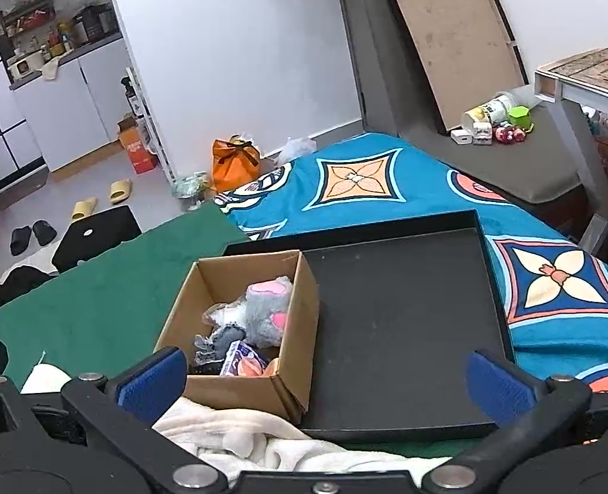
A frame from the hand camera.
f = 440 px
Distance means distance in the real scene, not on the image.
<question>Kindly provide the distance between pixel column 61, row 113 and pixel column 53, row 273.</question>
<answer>1.40 m.</answer>
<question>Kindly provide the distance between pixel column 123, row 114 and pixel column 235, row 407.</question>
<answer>2.71 m.</answer>
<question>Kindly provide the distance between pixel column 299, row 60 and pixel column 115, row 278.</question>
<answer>1.39 m.</answer>
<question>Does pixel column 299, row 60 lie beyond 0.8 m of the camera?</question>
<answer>Yep.</answer>
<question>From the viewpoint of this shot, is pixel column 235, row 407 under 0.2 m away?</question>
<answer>Nope.</answer>
